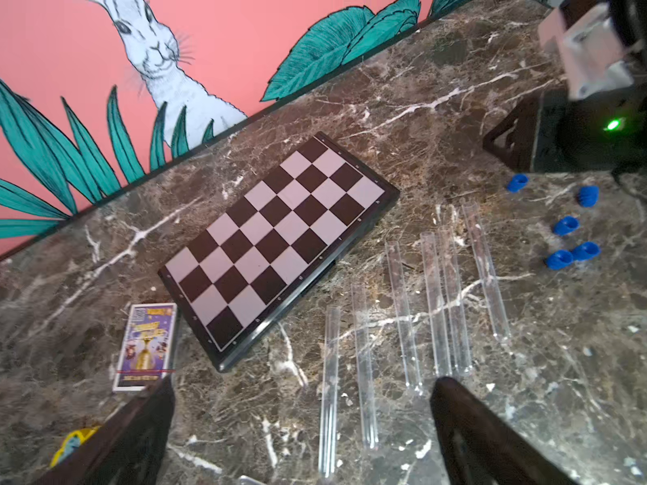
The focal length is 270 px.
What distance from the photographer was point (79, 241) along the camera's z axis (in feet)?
1.235

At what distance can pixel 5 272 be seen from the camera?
36.5cm

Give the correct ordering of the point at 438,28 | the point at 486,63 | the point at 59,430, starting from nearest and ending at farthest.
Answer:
the point at 59,430 → the point at 486,63 → the point at 438,28

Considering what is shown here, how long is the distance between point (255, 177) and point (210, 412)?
286mm

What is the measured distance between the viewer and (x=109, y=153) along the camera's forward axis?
15.11 inches

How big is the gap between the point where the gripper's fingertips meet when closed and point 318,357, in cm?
21.7

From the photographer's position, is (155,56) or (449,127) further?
(449,127)

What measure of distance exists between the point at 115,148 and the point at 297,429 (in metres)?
0.439

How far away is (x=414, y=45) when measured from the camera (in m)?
0.481

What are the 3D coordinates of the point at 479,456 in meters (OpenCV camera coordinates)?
(0.041, 0.054, 0.079)

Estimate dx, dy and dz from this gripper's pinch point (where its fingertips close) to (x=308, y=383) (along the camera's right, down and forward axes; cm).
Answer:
(-0.8, 9.2, 19.6)

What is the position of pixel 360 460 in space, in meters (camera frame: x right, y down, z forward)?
(0.033, 0.192, 0.266)

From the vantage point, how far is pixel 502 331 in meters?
0.298

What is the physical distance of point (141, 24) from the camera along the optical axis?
0.304 metres

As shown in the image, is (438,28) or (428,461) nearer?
(428,461)

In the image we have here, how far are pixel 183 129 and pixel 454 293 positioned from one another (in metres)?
0.451

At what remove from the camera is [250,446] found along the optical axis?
0.273m

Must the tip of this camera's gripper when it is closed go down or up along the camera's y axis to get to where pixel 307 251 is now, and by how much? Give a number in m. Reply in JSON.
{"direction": "up", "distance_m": 0.038}

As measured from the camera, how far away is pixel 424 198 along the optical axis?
36.8 cm

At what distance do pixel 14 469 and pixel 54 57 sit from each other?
43.4 centimetres

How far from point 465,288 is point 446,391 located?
257 mm

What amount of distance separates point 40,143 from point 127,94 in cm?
12.9

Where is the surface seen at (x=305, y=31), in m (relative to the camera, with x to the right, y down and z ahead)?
(-0.031, -0.316, 0.426)

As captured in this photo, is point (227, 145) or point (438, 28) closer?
point (227, 145)

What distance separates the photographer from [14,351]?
32.1 centimetres

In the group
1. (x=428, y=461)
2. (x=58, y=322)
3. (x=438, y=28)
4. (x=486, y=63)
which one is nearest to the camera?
(x=428, y=461)

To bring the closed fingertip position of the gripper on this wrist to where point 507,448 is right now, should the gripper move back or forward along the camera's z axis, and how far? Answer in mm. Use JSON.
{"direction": "back", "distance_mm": 27}
